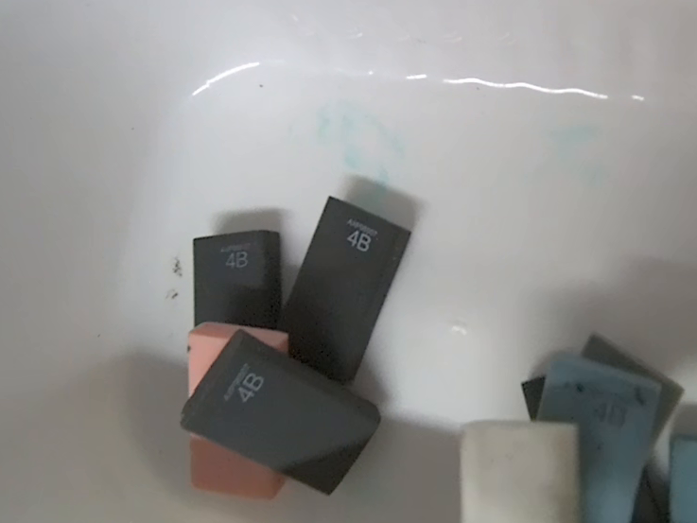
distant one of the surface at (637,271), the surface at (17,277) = surface at (17,277)
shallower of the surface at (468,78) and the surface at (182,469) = surface at (468,78)
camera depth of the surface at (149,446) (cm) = 22.3
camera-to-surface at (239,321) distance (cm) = 20.1
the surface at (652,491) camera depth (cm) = 14.9
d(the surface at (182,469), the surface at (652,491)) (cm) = 14.2
